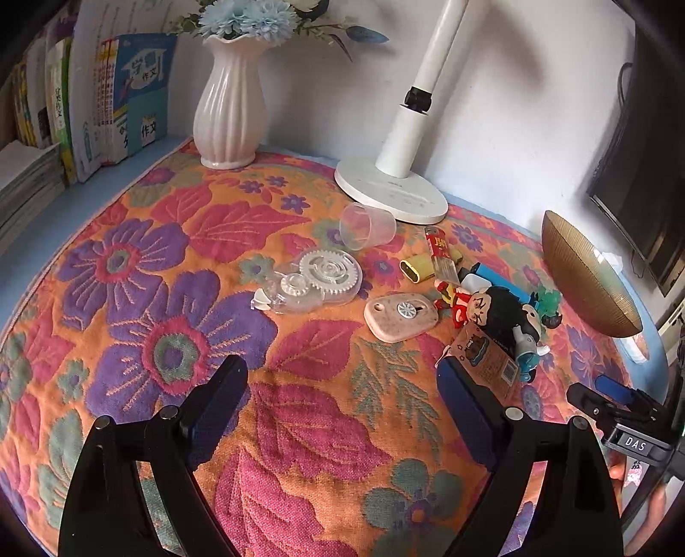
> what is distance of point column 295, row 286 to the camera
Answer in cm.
16.1 centimeters.
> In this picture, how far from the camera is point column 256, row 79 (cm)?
22.1 centimeters.
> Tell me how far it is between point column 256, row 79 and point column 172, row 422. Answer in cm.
32.5 centimeters.
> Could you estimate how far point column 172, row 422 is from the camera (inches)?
2.4 inches.
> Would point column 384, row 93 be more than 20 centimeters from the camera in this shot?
Yes.
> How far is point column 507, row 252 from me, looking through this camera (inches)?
12.4 inches.
